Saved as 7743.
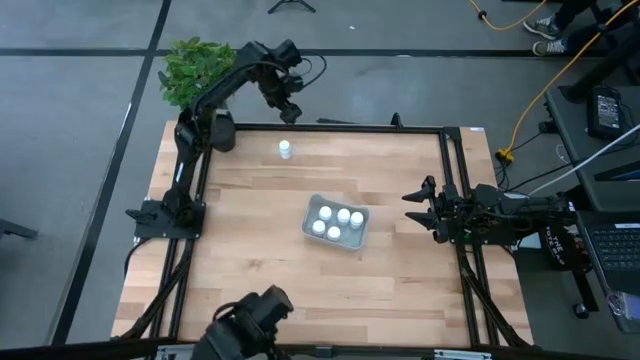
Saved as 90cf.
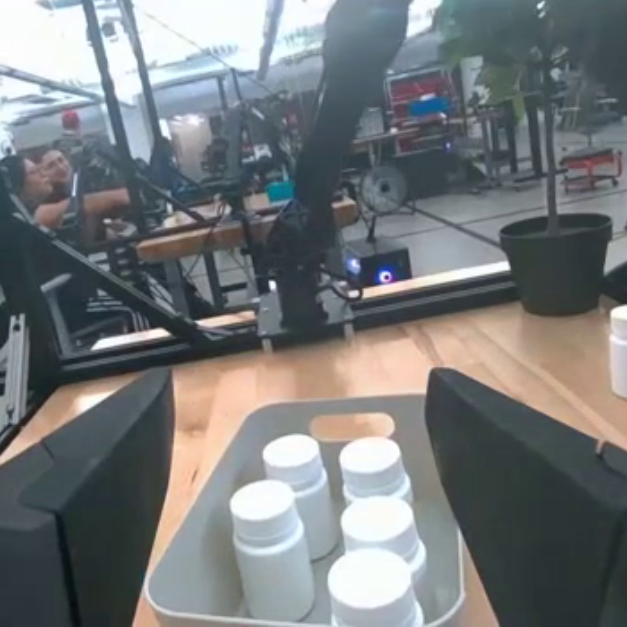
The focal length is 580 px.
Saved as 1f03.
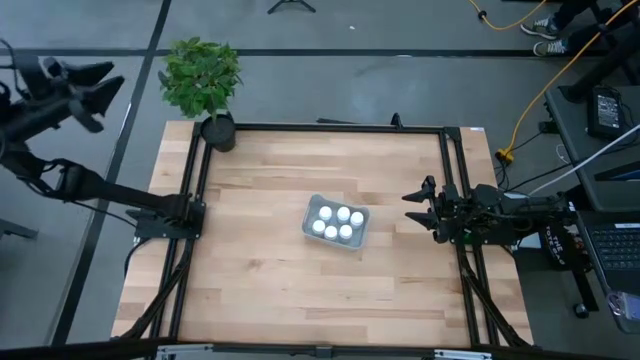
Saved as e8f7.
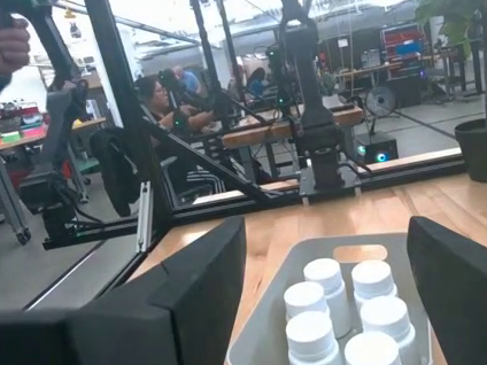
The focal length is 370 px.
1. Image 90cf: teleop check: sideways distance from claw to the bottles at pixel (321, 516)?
right by 31 millimetres
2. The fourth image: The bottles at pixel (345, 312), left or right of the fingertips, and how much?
right by 36 millimetres
